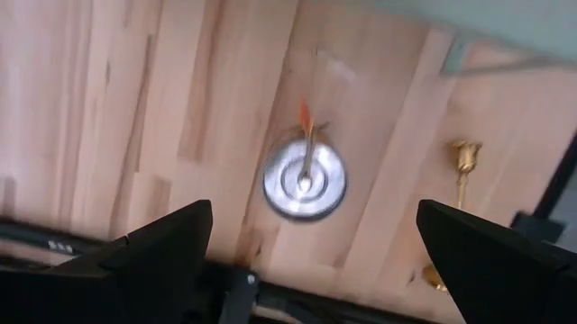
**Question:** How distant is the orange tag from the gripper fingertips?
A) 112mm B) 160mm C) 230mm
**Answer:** C

